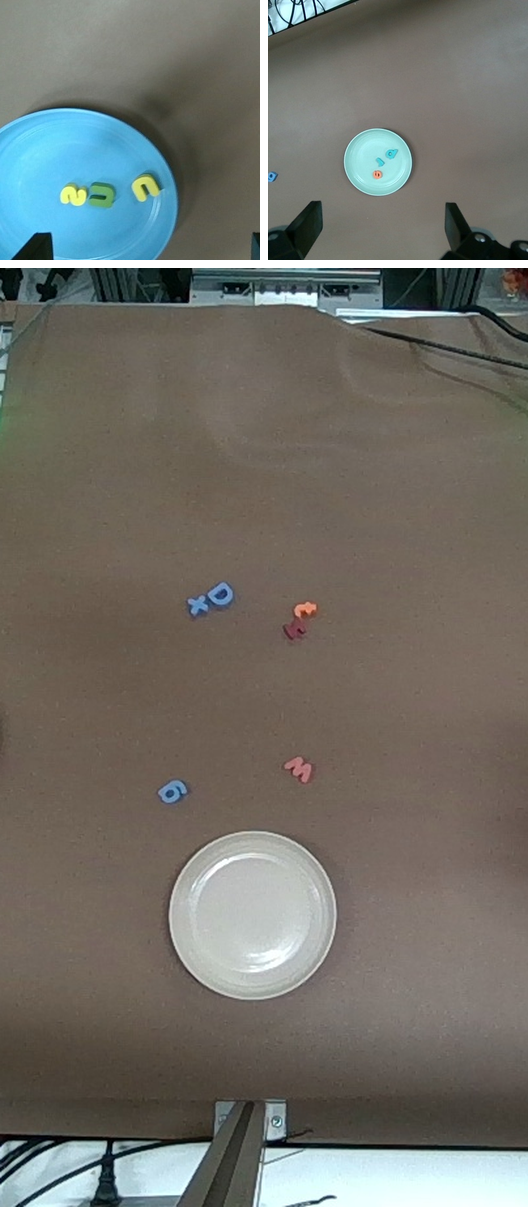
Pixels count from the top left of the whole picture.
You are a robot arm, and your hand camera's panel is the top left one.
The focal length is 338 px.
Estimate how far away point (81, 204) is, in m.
0.327
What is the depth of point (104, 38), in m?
0.299
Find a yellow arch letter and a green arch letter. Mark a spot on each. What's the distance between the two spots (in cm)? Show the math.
Yellow arch letter: at (145, 185), depth ≈ 33.4 cm
Green arch letter: at (101, 197), depth ≈ 33.2 cm
Difference in the image plane ≈ 4.5 cm
Depth difference = 33.4 − 33.2 = 0.2 cm
Total distance = √(difference in the image plane² + depth difference²) = √(4.5² + 0.2²) = 4.5 cm
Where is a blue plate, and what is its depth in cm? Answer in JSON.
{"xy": [6, 194], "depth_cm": 32.3}
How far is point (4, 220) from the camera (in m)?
0.327
